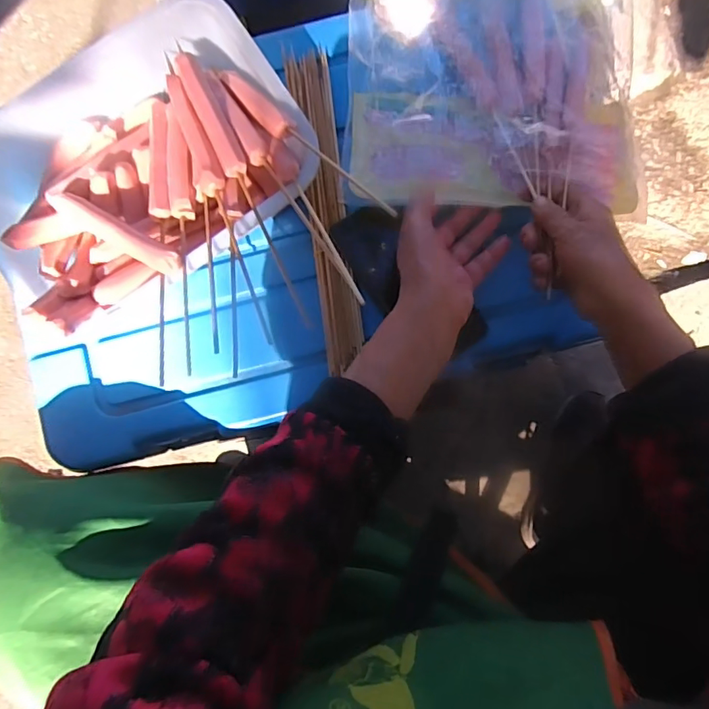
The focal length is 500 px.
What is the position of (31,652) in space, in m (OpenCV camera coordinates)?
(-0.229, 0.215, 0.380)

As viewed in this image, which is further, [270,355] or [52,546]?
[270,355]

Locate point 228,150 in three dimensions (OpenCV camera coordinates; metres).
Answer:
(-0.099, -0.165, 0.419)

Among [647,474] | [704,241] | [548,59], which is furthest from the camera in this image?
[704,241]

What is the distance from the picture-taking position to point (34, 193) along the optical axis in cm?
47.4

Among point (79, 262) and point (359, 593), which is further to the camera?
point (79, 262)

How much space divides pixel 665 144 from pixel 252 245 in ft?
3.059

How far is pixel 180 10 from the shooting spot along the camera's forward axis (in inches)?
17.54

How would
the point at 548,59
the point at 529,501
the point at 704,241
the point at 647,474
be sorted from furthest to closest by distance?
the point at 704,241
the point at 529,501
the point at 548,59
the point at 647,474

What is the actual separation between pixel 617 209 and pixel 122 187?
0.439m

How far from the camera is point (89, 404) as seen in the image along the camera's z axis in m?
0.491

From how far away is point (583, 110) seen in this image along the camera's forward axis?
421mm

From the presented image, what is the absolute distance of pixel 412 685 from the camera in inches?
10.80

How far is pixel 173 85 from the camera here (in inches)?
17.51

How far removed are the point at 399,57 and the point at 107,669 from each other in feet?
1.593

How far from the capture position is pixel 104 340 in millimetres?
509

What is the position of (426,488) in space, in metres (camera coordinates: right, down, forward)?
(0.125, 0.223, 0.815)

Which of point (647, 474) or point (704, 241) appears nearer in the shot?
point (647, 474)

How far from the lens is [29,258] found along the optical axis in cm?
45.0

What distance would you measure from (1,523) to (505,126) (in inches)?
20.45

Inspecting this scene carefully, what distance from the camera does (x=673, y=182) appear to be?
947 millimetres

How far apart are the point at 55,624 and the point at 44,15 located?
3.676 ft

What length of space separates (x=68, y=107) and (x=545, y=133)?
0.420 m
